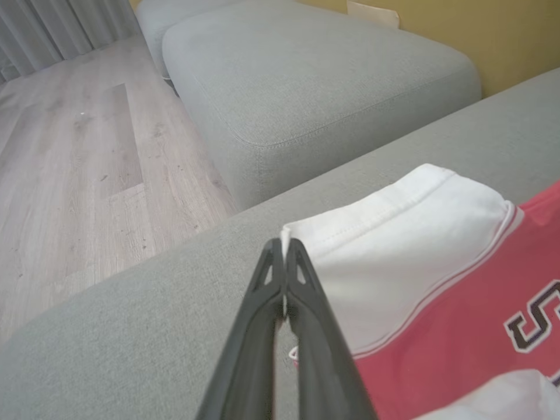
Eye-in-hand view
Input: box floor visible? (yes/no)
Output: no
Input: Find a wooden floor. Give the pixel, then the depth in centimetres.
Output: (56, 145), 144.3 centimetres
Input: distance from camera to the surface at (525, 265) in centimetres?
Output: 20.9
